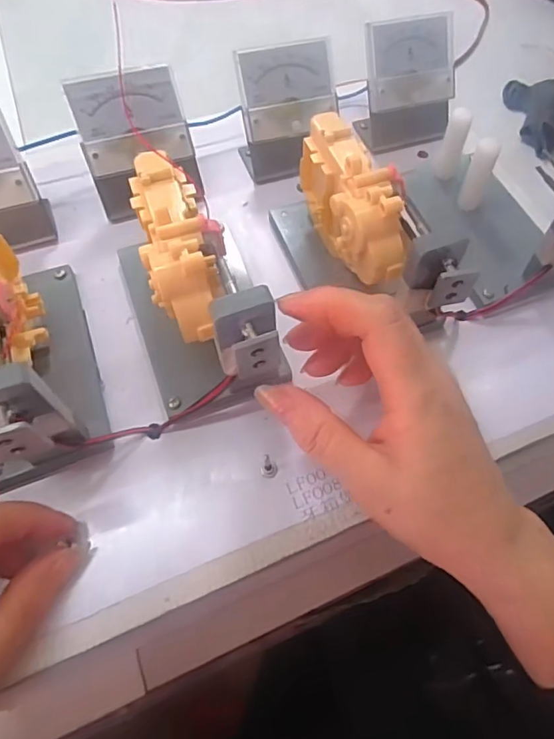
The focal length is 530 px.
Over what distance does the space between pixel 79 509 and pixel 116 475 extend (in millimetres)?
22

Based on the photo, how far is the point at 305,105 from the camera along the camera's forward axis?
13.45 inches

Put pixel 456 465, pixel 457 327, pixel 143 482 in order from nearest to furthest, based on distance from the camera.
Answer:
1. pixel 456 465
2. pixel 143 482
3. pixel 457 327

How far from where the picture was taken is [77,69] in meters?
0.55

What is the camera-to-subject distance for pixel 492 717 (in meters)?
0.28

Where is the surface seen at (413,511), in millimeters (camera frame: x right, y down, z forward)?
(58, 59, 221)

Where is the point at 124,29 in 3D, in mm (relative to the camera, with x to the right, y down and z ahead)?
(-164, -372, 570)

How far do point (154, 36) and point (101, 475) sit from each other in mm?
519

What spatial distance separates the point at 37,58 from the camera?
0.55m

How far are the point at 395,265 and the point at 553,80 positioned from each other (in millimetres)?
423

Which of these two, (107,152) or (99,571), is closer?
(99,571)

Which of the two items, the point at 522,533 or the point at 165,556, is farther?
the point at 165,556

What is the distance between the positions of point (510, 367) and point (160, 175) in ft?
0.73

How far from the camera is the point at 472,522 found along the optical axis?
8.46 inches

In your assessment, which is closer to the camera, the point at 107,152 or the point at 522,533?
the point at 522,533

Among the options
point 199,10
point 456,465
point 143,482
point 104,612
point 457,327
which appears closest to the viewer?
point 456,465

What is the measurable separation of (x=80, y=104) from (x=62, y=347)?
0.14m

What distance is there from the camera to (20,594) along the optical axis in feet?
0.78

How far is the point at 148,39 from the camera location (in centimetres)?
57.6

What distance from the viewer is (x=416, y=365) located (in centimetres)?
21.4

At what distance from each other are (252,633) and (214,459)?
0.381 ft

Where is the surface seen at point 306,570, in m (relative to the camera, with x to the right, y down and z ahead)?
(0.020, 0.124, 0.337)

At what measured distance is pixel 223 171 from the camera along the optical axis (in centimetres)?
37.8
